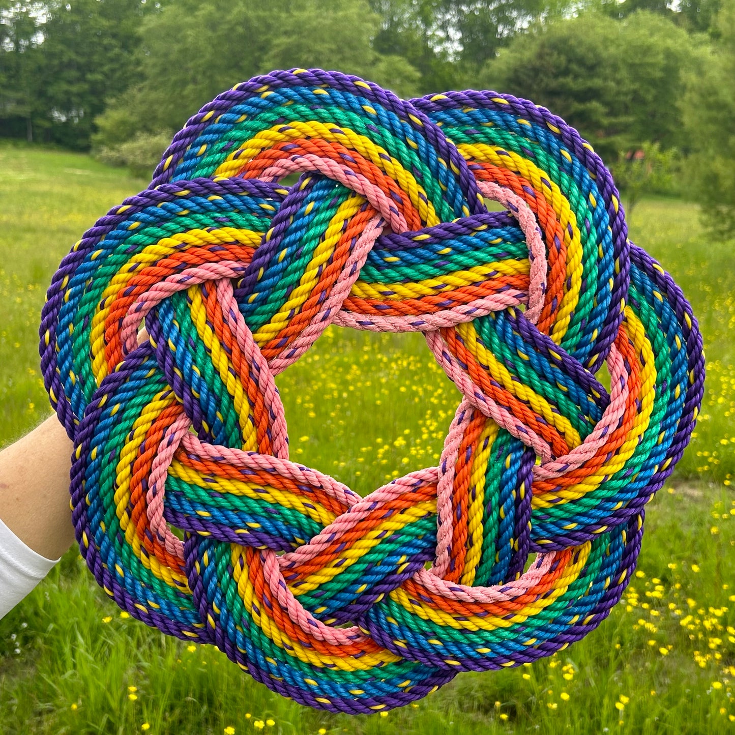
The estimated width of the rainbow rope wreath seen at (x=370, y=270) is 450 mm.
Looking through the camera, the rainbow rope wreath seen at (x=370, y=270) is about 676 mm away.
